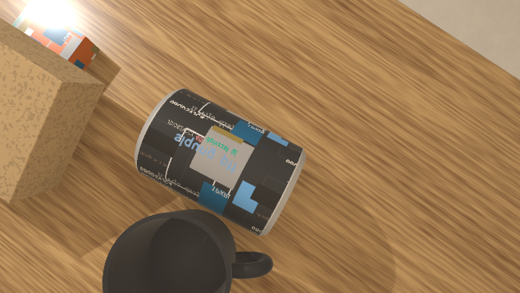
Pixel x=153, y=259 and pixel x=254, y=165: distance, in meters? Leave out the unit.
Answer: 0.132
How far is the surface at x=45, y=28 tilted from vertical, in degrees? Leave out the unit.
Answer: 90
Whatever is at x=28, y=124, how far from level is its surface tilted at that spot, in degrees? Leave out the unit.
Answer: 19
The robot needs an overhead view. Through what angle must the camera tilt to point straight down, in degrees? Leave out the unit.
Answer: 8
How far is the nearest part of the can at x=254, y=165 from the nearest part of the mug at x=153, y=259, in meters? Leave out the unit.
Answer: 0.005
